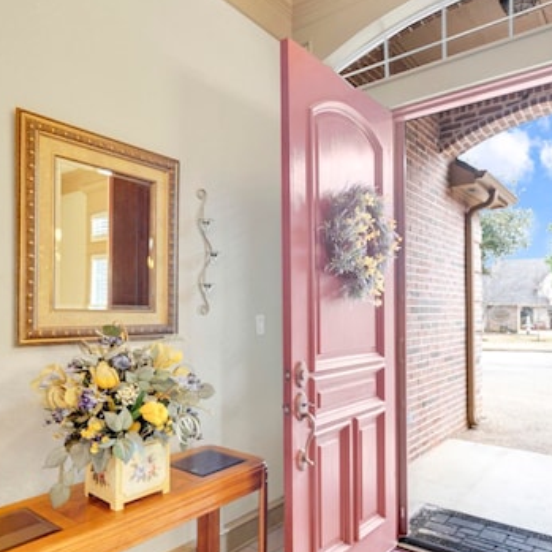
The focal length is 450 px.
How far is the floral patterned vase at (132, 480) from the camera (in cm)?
153.9
